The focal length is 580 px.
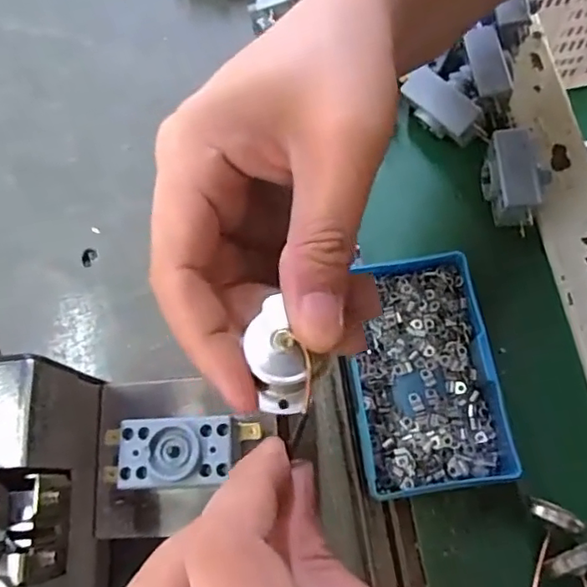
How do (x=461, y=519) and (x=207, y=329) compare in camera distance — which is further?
(x=461, y=519)

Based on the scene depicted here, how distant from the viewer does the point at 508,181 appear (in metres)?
0.311

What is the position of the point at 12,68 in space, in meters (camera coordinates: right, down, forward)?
(-0.175, -0.140, 0.360)

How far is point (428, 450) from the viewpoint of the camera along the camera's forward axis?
286 mm

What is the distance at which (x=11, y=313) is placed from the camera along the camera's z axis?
308 millimetres

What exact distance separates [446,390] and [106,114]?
0.818 ft

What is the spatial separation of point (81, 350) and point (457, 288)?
0.199 meters

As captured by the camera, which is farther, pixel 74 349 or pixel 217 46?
pixel 217 46

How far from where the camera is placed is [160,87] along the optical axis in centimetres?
34.4

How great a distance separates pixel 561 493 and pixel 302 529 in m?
0.328

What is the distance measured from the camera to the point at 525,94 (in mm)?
354

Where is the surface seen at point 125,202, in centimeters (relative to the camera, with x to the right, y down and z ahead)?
(-9.4, -5.1, 32.3)

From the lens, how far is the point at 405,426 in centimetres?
29.3

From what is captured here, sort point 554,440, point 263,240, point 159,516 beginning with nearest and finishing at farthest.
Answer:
point 263,240 < point 159,516 < point 554,440

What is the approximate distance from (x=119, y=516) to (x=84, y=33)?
29.2cm

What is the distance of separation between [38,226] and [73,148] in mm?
52

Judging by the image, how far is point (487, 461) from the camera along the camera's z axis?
0.285 meters

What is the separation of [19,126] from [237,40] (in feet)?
0.458

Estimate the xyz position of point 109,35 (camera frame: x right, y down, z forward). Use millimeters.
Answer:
(-116, -163, 364)

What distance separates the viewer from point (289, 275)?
0.527 ft

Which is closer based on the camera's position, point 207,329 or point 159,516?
point 207,329

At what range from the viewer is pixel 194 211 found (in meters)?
0.163

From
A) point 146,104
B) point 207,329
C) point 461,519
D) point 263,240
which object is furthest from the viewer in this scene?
point 146,104
